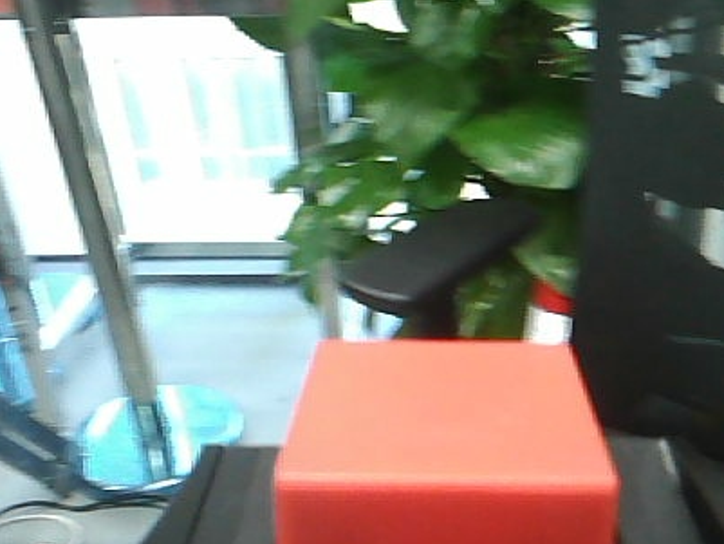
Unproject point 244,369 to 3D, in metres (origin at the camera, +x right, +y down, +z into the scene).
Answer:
(-0.249, 0.209, 1.939)

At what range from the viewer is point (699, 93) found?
0.783 m

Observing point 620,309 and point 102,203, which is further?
point 102,203

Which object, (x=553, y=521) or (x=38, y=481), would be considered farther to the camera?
(x=38, y=481)

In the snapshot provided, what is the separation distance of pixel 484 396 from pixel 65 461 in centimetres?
165.3

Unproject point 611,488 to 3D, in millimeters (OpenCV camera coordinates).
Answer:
(23, 20, 79)

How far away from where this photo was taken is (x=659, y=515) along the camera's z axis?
0.088 meters

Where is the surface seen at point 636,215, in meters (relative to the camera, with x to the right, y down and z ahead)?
(0.275, -0.056, 0.870)

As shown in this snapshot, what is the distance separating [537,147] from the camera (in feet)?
2.982

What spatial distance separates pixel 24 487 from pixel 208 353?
0.469 meters

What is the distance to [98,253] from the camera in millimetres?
1420

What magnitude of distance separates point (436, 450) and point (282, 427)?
1704mm

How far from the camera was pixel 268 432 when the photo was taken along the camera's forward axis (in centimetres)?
174.8

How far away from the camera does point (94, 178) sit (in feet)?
4.477

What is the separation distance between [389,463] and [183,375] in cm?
192.2

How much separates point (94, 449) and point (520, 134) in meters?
1.135

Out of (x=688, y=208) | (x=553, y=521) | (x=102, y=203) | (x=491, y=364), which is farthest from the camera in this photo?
(x=102, y=203)

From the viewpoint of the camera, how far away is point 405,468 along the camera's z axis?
81 millimetres

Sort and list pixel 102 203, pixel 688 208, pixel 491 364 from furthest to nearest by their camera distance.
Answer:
pixel 102 203 → pixel 688 208 → pixel 491 364

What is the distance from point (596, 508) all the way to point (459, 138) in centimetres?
86.2

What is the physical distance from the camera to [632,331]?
0.904m

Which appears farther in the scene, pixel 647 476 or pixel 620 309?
pixel 620 309

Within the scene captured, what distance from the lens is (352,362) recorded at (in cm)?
10.3
